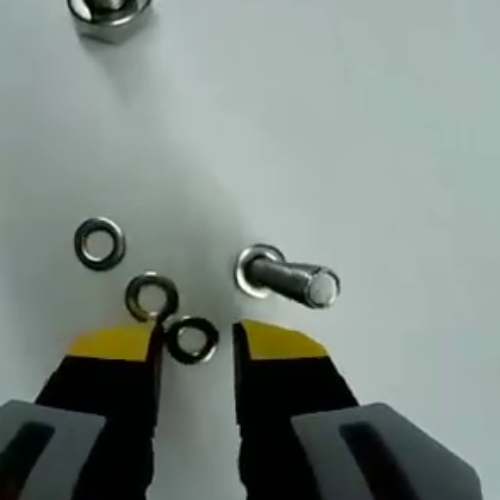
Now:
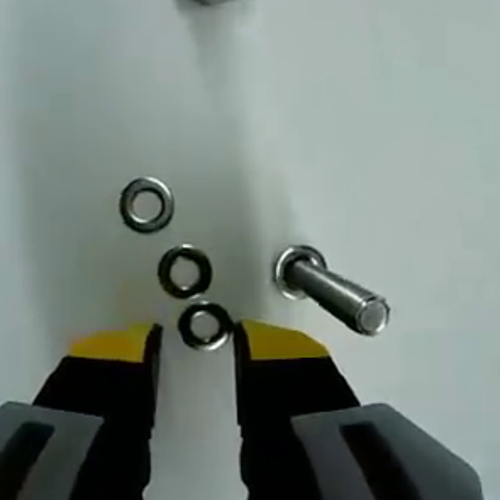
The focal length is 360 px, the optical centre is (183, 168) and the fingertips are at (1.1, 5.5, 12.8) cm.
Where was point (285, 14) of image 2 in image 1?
[192, 34]
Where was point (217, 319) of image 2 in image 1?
[203, 331]
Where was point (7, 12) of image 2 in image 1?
out of view
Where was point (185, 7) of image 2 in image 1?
[95, 50]
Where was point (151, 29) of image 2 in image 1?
[69, 77]
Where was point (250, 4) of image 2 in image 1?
[156, 34]
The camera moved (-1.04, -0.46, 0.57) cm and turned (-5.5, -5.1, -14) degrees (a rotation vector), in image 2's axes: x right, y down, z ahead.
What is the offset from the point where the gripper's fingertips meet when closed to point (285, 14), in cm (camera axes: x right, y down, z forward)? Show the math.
Match in image 1: (192, 34)
Lens distortion: too large to triangulate
Estimated depth ~ 13.4 cm
Right of the camera ~ 4.2 cm
Down from the camera ~ -6.3 cm
From the fingertips = (right, down, depth) - fingertips = (4.2, -6.3, 13.4) - (1.1, 5.5, 12.8) = (3.1, -11.8, 0.6) cm
Between the fingers? no
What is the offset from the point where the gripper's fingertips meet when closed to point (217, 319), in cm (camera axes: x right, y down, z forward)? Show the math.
Match in image 1: (203, 331)
Lens distortion: too large to triangulate
Estimated depth ~ 12.1 cm
Right of the camera ~ 1.3 cm
Down from the camera ~ 5.4 cm
From the fingertips = (right, down, depth) - fingertips = (1.3, 5.4, 12.1) - (1.1, 5.5, 12.8) = (0.2, -0.1, -0.7) cm
Between the fingers? yes
